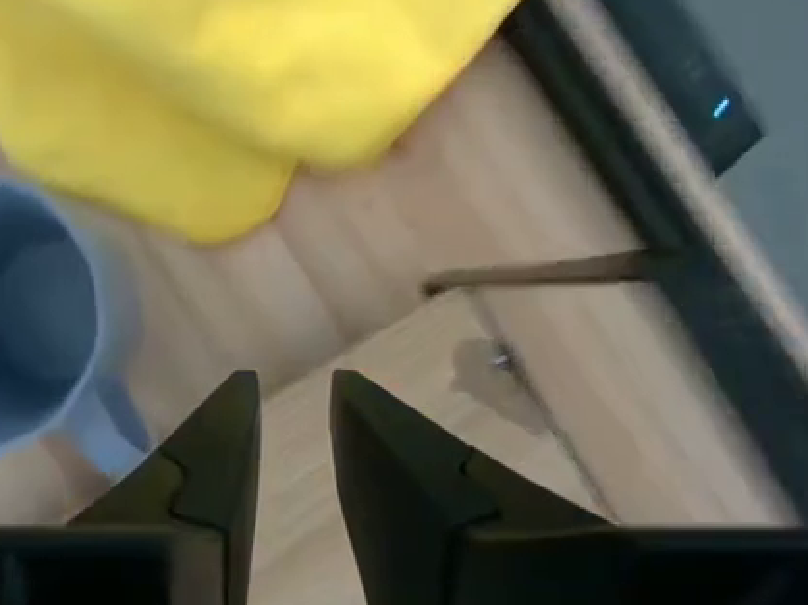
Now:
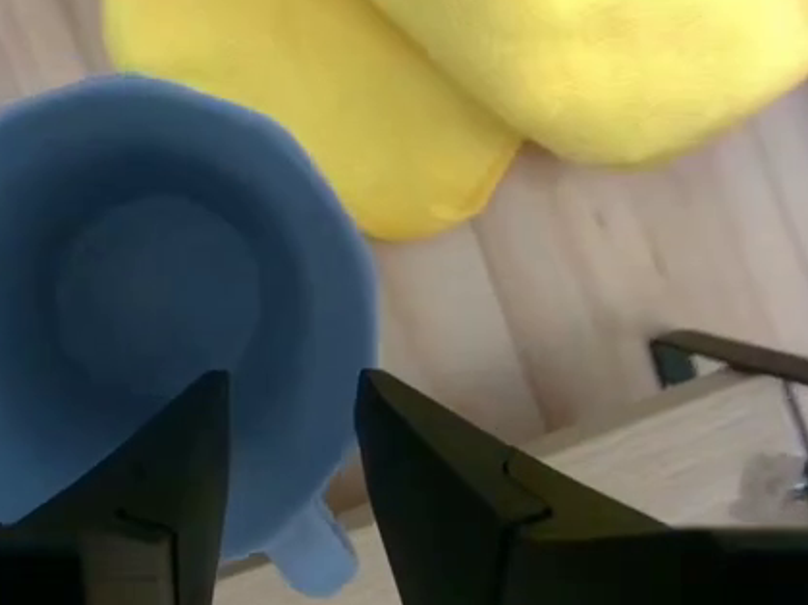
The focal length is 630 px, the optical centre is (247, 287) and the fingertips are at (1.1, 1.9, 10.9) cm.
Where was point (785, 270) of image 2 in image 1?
[505, 213]
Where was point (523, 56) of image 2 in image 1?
[257, 110]
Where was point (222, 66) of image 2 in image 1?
[72, 148]
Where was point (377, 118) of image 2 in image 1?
[188, 166]
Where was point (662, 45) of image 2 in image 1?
[341, 85]
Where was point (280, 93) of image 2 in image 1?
[115, 160]
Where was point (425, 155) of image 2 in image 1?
[225, 185]
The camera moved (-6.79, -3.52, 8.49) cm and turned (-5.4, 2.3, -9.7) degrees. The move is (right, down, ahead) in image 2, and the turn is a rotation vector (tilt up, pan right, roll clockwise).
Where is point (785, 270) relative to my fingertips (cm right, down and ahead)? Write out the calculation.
Match in image 1: (505, 213)
Lens distortion: small
With the camera's turn undone = (505, 213) rotated by (5.4, -2.3, 9.7) degrees = (493, 197)
Parallax in x = 493 - 785 = -292 px
Pixels from centre = 493 - 247 = 246 px
Depth = (focal length × move right - pixels from centre × move ahead) / parallax = (630 × (-6.79) - 246 × 8.49) / (-292) = (-4277.7 - 2088.54) / (-292) = -6366.24 / (-292) = 21.8 cm
Right of the camera ≈ 18.9 cm
Down from the camera ≈ -0.6 cm
From the fingertips = (right, down, depth) - fingertips = (18.9, -0.6, 21.8) - (1.1, 1.9, 10.9) = (17.8, -2.5, 10.9) cm
Would the fingertips close on that exact spot? no
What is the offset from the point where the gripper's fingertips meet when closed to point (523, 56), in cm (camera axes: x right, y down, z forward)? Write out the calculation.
Match in image 1: (257, 110)
Lens distortion: small
With the camera's turn undone = (257, 110) rotated by (5.4, -2.3, 9.7) degrees = (267, 47)
Parallax in x = 267 - 523 = -256 px
Pixels from centre = 267 - 247 = 20 px
Depth = (focal length × move right - pixels from centre × move ahead) / parallax = (630 × (-6.79) - 20 × 8.49) / (-256) = (-4277.7 - 169.8) / (-256) = -4447.5 / (-256) = 17.4 cm
Right of the camera = (x - centre x) × depth / focal length = (523 - 247) × 17.4 / 630 = 7.6 cm
Down from the camera = (y - centre y) × depth / focal length = (56 - 287) × 17.4 / 630 = -6.4 cm
From the fingertips = (right, down, depth) - fingertips = (7.6, -6.4, 17.4) - (1.1, 1.9, 10.9) = (6.5, -8.3, 6.5) cm
Would the fingertips close on that exact spot? no
